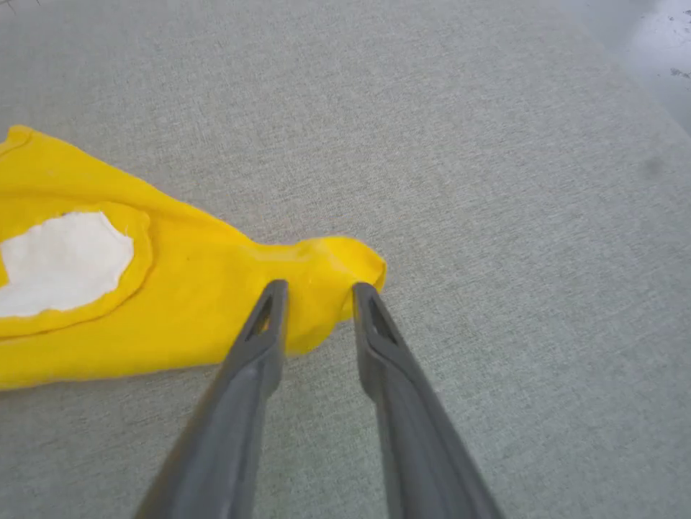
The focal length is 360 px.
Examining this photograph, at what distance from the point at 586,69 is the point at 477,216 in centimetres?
13.7

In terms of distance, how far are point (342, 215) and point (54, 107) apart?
0.184 m

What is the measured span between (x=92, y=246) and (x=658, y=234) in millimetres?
263

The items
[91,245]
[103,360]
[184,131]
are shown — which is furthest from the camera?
[184,131]

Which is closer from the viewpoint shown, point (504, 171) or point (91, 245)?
point (91, 245)

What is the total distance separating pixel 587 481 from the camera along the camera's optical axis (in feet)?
0.474

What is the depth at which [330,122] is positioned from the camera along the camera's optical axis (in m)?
0.193

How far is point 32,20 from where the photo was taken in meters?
0.234

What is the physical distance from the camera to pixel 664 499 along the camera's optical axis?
14.4 cm

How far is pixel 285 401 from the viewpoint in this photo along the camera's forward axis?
139 millimetres

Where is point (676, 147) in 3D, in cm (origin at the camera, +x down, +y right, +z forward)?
(-6.2, 18.1, 20.7)

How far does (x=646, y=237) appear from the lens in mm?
183

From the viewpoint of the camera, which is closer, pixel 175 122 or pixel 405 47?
pixel 175 122

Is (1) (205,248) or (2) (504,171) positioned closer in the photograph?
(1) (205,248)

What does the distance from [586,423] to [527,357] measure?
0.033 metres

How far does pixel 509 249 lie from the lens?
6.84 inches

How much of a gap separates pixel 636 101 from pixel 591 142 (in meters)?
0.050

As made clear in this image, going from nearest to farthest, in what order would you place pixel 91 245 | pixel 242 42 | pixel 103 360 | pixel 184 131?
pixel 103 360
pixel 91 245
pixel 184 131
pixel 242 42

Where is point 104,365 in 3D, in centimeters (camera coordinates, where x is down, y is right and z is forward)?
(3.8, -8.6, 11.8)

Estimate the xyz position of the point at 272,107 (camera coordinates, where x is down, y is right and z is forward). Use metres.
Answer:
(-0.085, -0.041, 0.194)

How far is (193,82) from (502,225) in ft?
0.614

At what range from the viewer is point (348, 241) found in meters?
0.137

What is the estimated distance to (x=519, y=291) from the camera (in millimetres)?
167
